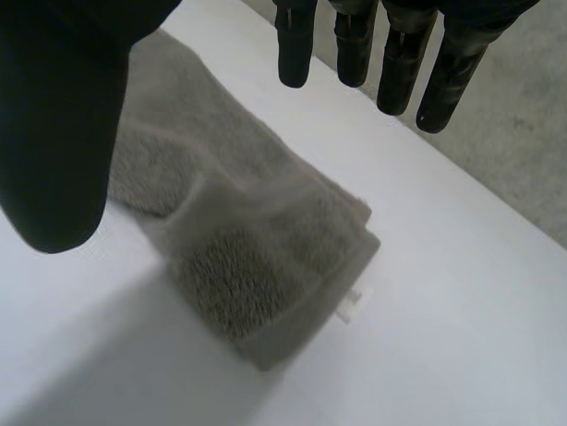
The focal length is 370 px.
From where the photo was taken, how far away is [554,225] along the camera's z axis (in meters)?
0.592

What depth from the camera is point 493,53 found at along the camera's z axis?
1.780 ft

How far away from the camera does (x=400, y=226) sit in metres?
0.457

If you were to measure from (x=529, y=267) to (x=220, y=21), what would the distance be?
0.596 m

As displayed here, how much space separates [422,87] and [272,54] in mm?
255

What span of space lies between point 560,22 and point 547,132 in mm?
150

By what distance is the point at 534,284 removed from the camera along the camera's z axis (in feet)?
1.568

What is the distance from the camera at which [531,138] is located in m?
0.562

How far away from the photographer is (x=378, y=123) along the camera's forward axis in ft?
1.990

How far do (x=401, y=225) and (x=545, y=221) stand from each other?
314mm

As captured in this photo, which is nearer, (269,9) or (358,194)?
(358,194)

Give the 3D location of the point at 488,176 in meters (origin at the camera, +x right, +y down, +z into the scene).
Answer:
(0.347, -0.061, 0.612)

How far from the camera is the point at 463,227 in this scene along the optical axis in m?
0.513

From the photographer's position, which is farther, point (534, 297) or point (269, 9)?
point (269, 9)

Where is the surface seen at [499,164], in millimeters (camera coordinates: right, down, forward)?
(356, -81, 598)

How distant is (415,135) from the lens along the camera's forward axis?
0.634 metres

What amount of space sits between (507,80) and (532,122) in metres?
0.075

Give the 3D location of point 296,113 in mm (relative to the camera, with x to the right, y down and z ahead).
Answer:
(19, -141, 513)

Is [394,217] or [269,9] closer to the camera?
[394,217]

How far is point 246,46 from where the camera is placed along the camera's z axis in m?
0.571

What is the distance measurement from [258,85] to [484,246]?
38.5 cm
